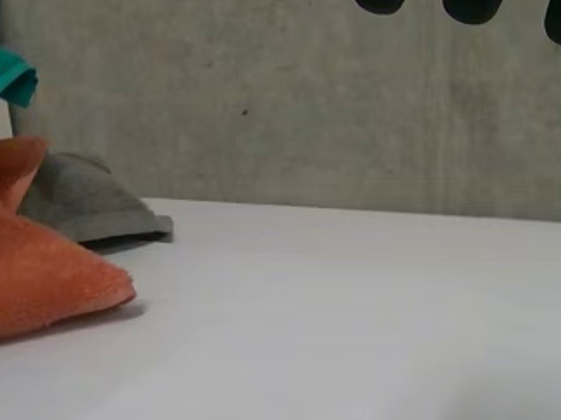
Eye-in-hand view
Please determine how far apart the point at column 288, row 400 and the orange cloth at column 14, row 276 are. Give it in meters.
0.193 meters
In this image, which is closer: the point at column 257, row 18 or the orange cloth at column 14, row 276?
the orange cloth at column 14, row 276
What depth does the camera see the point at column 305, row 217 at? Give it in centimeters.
67.8 centimeters
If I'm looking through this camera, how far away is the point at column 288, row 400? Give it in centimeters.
30.5 centimeters
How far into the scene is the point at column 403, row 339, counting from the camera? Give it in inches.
14.5 inches
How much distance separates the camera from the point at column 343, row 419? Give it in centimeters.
28.8 centimeters
